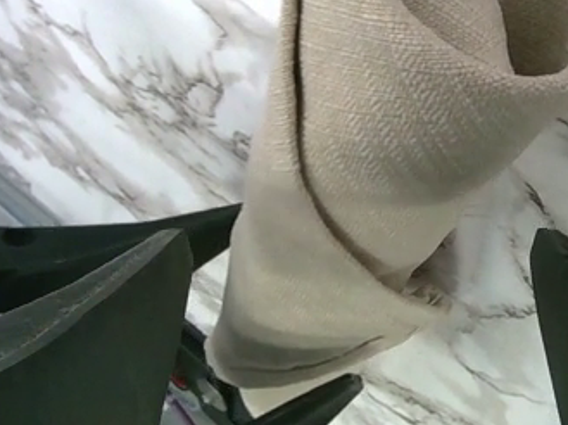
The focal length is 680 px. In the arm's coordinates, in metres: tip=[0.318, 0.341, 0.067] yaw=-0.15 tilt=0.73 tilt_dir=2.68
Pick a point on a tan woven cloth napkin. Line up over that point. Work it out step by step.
Tan woven cloth napkin: at (456, 4)
Spot straight below the gripper: (379, 227)
Gap right in the image ~ 0.012 m
Gap up in the image ~ 0.055 m
Image right, in the arm's axes = (cos(yaw), sin(yaw)) = (cos(-0.15), sin(-0.15)) = (0.989, -0.149)
Image up, in the arm's axes = (-sin(yaw), cos(yaw)) = (0.149, 0.989)
Move = gap right * image right + gap up * image up = 0.012 * (0.989, -0.149) + 0.055 * (0.149, 0.989) = (0.020, 0.053) m
New position = tip + move = (0.318, 0.341) + (0.020, 0.053) = (0.338, 0.394) m
Distance to move = sqrt(0.020**2 + 0.053**2) = 0.057 m
Lined up to begin with (within 0.02 m)? 0.057 >= 0.02, so no
